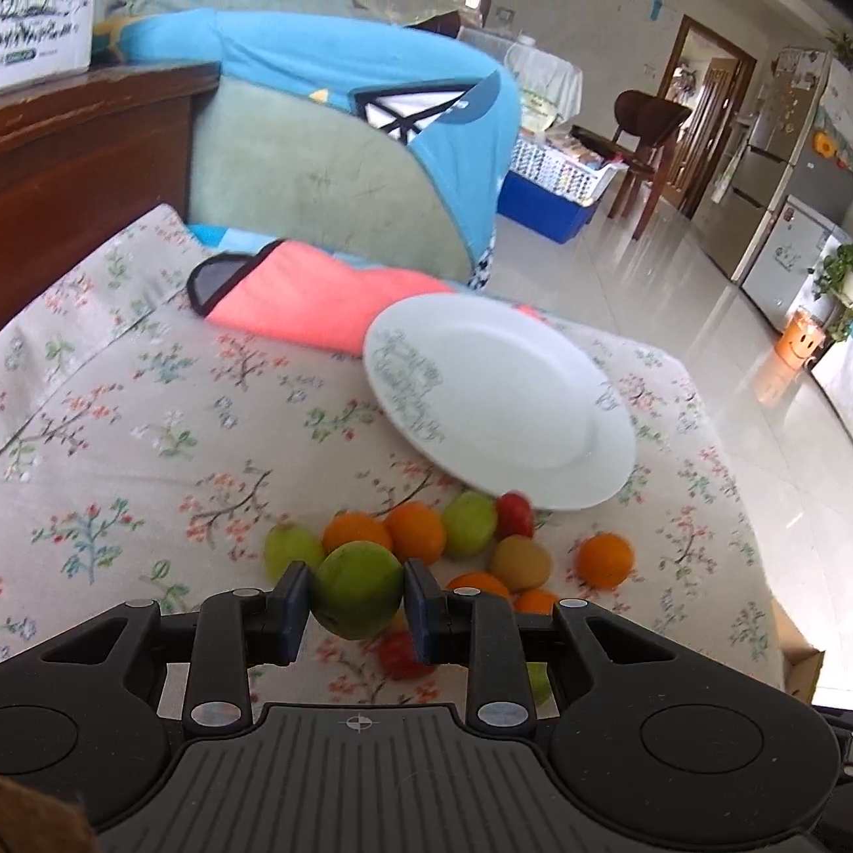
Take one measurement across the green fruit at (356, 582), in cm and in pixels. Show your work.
Physical size ≈ 2.9 cm
Edges: (356, 541), (356, 640)
Apparent size = 640 - 541 = 99 px
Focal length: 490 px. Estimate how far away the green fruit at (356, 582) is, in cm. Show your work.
Depth = focal length * physical size / apparent size = 490 * 2.9 / 99 = 14.4 cm
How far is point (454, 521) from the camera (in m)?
0.23
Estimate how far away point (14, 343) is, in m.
0.24
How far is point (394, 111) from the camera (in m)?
0.36
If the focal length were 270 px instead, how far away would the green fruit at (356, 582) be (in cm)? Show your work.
Depth = focal length * physical size / apparent size = 270 * 2.9 / 99 = 7.9 cm
